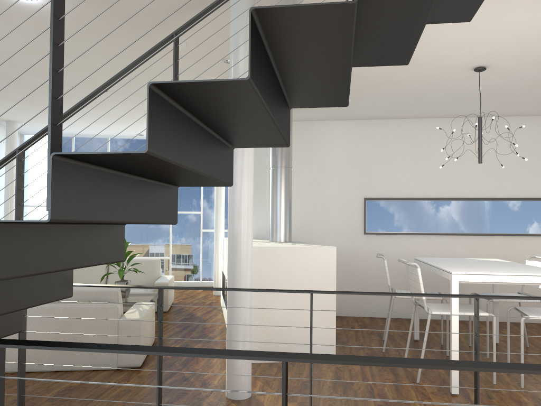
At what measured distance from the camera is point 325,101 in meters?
1.89

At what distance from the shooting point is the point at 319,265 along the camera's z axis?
11.4 ft

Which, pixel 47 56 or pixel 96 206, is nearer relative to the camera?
pixel 96 206

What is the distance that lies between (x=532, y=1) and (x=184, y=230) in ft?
20.0

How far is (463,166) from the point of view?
509 cm

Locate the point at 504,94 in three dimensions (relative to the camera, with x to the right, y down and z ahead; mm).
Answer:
(2116, -1086, 4229)

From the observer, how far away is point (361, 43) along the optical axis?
5.60 ft

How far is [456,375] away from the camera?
2.77m

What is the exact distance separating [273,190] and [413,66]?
1.70 metres

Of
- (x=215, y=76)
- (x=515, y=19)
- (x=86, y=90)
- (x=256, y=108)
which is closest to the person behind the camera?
(x=256, y=108)

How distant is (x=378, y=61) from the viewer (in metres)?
1.89

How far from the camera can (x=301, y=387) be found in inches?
114

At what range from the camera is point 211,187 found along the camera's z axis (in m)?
7.81

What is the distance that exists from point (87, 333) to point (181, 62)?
7.68 ft

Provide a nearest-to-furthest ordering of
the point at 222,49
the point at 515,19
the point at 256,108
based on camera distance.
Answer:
the point at 256,108 → the point at 515,19 → the point at 222,49

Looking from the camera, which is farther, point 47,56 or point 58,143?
point 47,56

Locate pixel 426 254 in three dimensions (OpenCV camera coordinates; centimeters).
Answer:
(171, 43, 512)

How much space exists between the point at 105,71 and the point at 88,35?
82 cm

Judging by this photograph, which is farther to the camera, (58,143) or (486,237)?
(486,237)

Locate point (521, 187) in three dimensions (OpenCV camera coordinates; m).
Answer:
(2.68, -0.29, 5.00)

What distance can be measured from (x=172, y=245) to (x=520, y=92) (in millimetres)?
5448

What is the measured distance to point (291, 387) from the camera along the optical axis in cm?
288

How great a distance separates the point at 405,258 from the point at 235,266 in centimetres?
299
